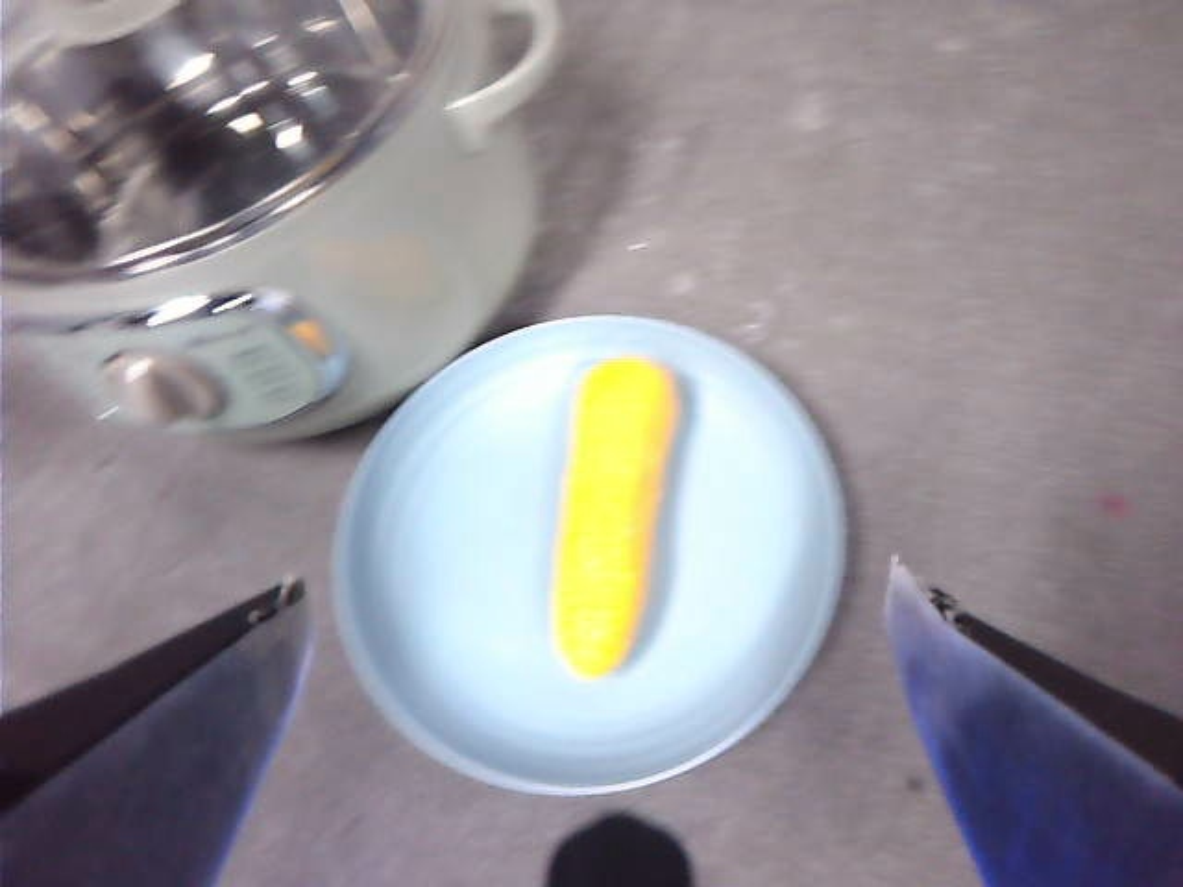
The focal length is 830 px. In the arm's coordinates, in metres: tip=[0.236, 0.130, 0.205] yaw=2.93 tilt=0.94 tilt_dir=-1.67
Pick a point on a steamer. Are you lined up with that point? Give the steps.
Steamer: at (280, 222)
Going straight down, the gripper lands at: (684, 803)
Gap right in the image ~ -0.123 m
Gap up in the image ~ 0.166 m
Image right, in the arm's axes = (cos(yaw), sin(yaw)) = (cos(2.93), sin(2.93)) = (-0.978, 0.210)
Image up, in the arm's axes = (-sin(yaw), cos(yaw)) = (-0.210, -0.978)
Move = gap right * image right + gap up * image up = -0.123 * (-0.978, 0.210) + 0.166 * (-0.210, -0.978) = (0.085, -0.188) m
Goal = tip + move = (0.236, 0.130) + (0.085, -0.188) = (0.321, -0.058) m
Length of the move = sqrt(0.085**2 + (-0.188)**2) = 0.206 m
Lined up (within 0.02 m)? 0.206 >= 0.02, so no
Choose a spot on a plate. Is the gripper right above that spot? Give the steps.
Plate: at (758, 557)
Going straight down, the gripper lands at: (684, 803)
Gap right in the image ~ 0.034 m
Gap up in the image ~ 0.088 m
Image right, in the arm's axes = (cos(yaw), sin(yaw)) = (cos(2.93), sin(2.93)) = (-0.978, 0.210)
Image up, in the arm's axes = (-sin(yaw), cos(yaw)) = (-0.210, -0.978)
Move = gap right * image right + gap up * image up = 0.034 * (-0.978, 0.210) + 0.088 * (-0.210, -0.978) = (-0.052, -0.079) m
Goal = tip + move = (0.236, 0.130) + (-0.052, -0.079) = (0.184, 0.051) m
Length of the move = sqrt((-0.052)**2 + (-0.079)**2) = 0.095 m
Lined up (within 0.02 m)? 0.095 >= 0.02, so no
